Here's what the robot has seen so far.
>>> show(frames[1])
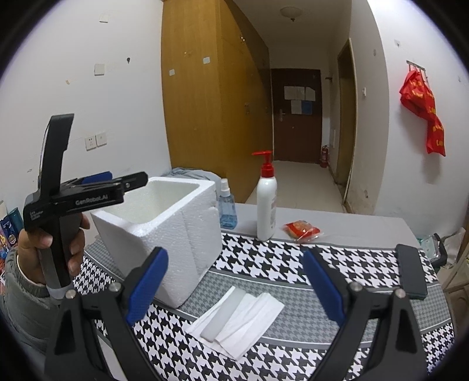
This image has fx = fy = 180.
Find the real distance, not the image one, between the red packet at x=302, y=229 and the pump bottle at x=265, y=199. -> Approximately 0.12 metres
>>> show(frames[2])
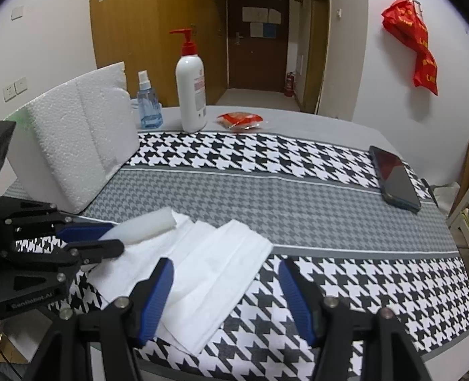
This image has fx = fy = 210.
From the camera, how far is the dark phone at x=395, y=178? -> Approximately 0.26 metres
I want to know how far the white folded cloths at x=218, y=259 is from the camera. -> Approximately 0.17 metres
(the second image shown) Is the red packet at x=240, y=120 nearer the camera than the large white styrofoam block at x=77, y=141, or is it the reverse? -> The large white styrofoam block
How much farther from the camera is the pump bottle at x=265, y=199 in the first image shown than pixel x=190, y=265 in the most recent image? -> 0.20 metres
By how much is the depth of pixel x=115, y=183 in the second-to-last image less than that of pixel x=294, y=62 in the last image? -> 2.89 metres
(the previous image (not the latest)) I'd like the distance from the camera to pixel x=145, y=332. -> Approximately 0.20 metres
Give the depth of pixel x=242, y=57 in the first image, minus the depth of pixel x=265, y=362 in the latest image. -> 1.44 metres
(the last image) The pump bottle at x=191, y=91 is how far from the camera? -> Approximately 0.32 metres
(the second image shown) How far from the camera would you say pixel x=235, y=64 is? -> Approximately 3.26 metres
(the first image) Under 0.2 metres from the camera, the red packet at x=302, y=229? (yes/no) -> No
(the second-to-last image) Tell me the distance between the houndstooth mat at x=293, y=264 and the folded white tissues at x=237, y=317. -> Approximately 0.16 metres
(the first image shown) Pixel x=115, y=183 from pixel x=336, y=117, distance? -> Approximately 3.22 metres
